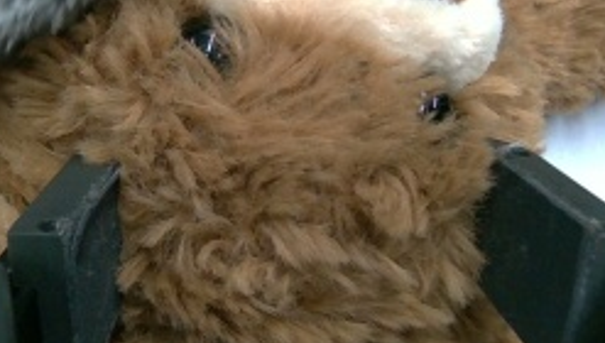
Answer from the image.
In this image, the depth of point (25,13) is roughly 89 mm.
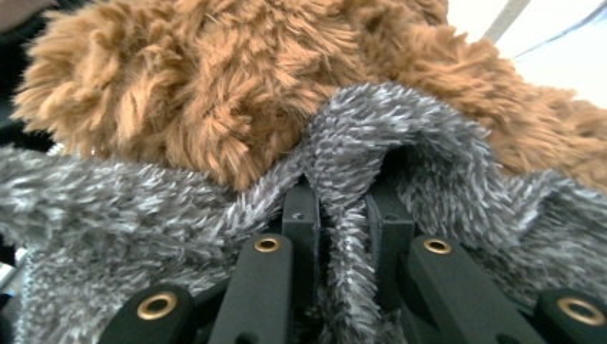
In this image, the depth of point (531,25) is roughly 230 mm.
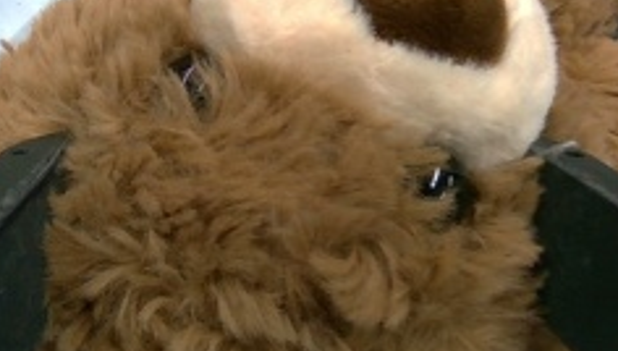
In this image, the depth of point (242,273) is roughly 78 mm.
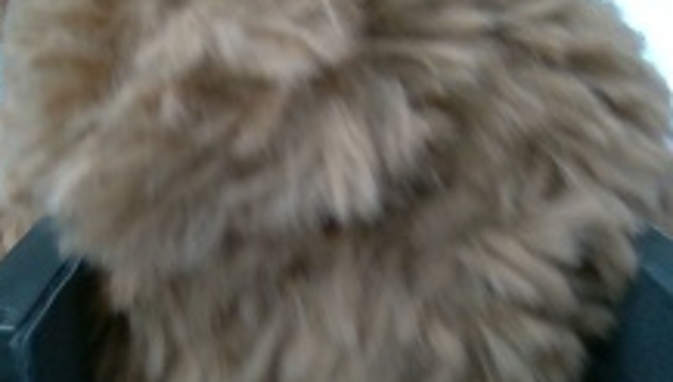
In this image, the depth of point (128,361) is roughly 80 mm.
